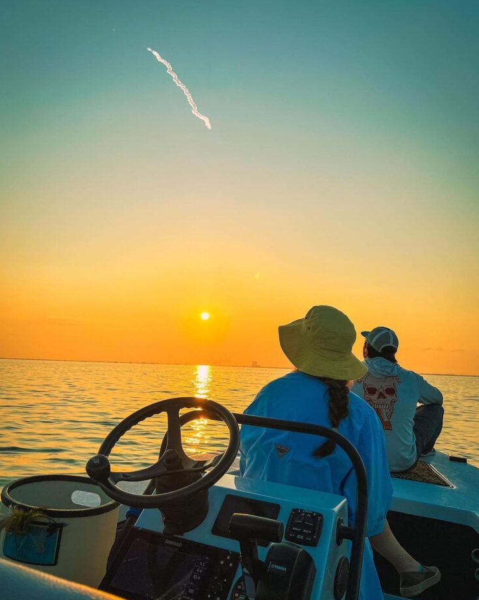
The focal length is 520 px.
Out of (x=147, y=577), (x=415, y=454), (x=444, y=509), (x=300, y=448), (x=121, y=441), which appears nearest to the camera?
(x=147, y=577)

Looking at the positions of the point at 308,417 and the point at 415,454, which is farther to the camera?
the point at 415,454

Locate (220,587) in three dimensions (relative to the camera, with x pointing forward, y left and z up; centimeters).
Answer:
(139, 5, -77)

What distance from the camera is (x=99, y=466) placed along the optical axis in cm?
129

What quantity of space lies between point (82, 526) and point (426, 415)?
336 centimetres

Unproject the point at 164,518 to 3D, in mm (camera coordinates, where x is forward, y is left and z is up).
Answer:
(1465, 211, -615)

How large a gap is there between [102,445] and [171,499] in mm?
300

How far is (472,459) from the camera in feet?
28.0

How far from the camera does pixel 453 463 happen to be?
4150 mm

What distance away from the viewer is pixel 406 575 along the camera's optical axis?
96.0 inches

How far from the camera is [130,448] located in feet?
29.3

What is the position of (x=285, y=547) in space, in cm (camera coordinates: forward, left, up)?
(126, -11, -60)

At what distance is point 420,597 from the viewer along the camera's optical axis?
2.81 meters

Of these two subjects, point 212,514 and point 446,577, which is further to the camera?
point 446,577

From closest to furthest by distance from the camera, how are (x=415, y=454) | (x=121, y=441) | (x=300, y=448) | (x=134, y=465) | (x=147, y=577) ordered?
(x=147, y=577) → (x=300, y=448) → (x=415, y=454) → (x=134, y=465) → (x=121, y=441)

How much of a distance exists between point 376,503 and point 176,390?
2314 cm

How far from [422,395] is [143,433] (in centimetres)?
767

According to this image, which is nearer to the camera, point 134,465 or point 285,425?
point 285,425

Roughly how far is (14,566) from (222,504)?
0.86 metres

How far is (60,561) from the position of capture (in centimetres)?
149

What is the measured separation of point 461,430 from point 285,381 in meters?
12.1

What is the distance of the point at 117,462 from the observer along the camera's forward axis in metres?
7.71

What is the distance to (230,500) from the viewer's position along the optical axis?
5.14 ft
